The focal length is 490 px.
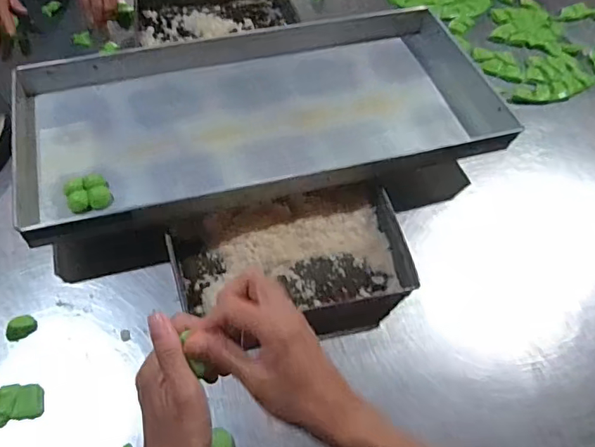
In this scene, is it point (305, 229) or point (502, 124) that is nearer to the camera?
point (305, 229)

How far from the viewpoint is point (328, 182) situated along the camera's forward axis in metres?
0.842

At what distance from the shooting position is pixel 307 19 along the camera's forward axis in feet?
3.688

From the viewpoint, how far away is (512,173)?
98.5cm

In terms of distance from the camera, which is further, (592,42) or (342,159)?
(592,42)

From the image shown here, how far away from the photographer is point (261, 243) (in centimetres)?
80.1

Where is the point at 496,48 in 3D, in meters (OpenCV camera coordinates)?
(0.439, -0.401, 1.135)

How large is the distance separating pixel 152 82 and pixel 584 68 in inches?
36.32

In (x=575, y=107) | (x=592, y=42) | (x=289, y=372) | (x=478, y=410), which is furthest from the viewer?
(x=592, y=42)

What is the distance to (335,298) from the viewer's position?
0.810 meters

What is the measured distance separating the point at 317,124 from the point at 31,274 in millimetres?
556

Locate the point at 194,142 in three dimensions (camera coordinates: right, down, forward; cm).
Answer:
(-18.7, -14.7, 84.5)

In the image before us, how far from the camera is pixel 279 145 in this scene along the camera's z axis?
871 mm

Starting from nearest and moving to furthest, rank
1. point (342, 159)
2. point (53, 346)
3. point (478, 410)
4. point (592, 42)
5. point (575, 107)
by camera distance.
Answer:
1. point (53, 346)
2. point (478, 410)
3. point (342, 159)
4. point (575, 107)
5. point (592, 42)

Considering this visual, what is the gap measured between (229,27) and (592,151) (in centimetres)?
78.5

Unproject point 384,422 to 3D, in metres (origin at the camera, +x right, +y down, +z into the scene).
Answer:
(0.059, 0.141, 0.391)

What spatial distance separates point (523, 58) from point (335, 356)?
784 mm

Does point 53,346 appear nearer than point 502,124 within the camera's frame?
Yes

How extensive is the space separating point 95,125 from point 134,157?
0.096m

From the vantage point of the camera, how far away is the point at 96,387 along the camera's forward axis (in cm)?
69.3

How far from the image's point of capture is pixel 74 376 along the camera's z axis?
0.693m

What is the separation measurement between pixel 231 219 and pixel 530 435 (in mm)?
508

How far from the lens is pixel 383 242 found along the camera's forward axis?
2.741ft
